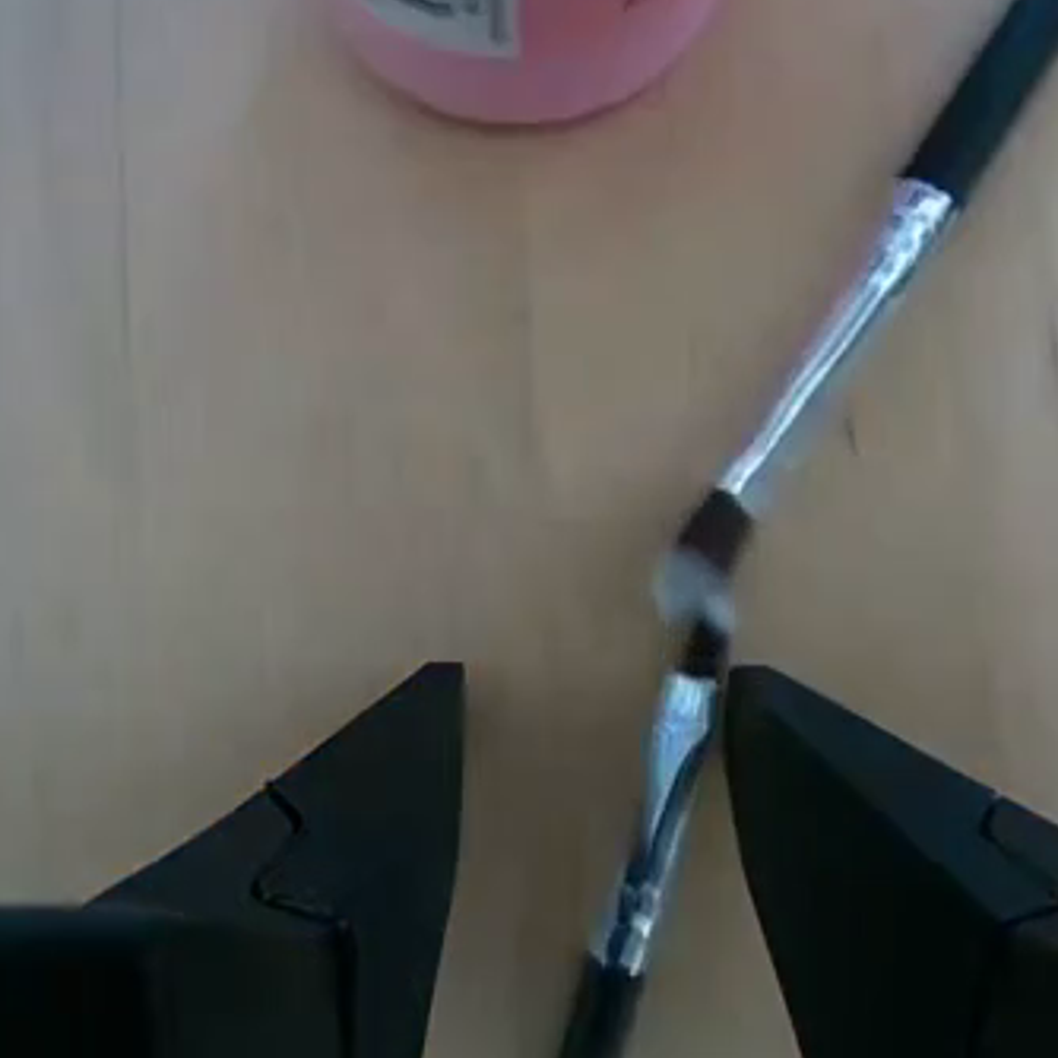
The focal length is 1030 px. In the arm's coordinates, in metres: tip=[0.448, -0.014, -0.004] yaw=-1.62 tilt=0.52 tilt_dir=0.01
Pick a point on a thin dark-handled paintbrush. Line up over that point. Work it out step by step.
Thin dark-handled paintbrush: pixel (654, 822)
Spot straight below the gripper: (592, 708)
Offset right in the image ≈ 0.006 m
Offset up in the image ≈ -0.012 m
Image right, in the arm's axes = (cos(yaw), sin(yaw)) = (cos(-1.62), sin(-1.62)) = (-0.049, -0.999)
Image up, in the arm's axes = (-sin(yaw), cos(yaw)) = (0.999, -0.049)
Move = offset right * image right + offset up * image up = 0.006 * (-0.049, -0.999) + (-0.012) * (0.999, -0.049) = (-0.012, -0.005) m
Goal = tip + move = (0.448, -0.014) + (-0.012, -0.005) = (0.436, -0.019) m
Length of the move = sqrt((-0.012)^2 + (-0.005)^2) = 0.013 m
Already lined up (within 0.02 m)? 0.013 < 0.02, so yes
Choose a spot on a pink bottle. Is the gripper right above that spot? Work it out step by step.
Pink bottle: pixel (521, 23)
Spot straight below the gripper: (592, 708)
Offset right in the image ≈ -0.007 m
Offset up in the image ≈ 0.063 m
Image right, in the arm's axes = (cos(yaw), sin(yaw)) = (cos(-1.62), sin(-1.62)) = (-0.049, -0.999)
Image up, in the arm's axes = (-sin(yaw), cos(yaw)) = (0.999, -0.049)
Move = offset right * image right + offset up * image up = -0.007 * (-0.049, -0.999) + 0.063 * (0.999, -0.049) = (0.063, 0.004) m
Goal = tip + move = (0.448, -0.014) + (0.063, 0.004) = (0.511, -0.010) m
Length of the move = sqrt(0.063^2 + 0.004^2) = 0.063 m
Lined up (within 0.02 m)? 0.063 >= 0.02, so no
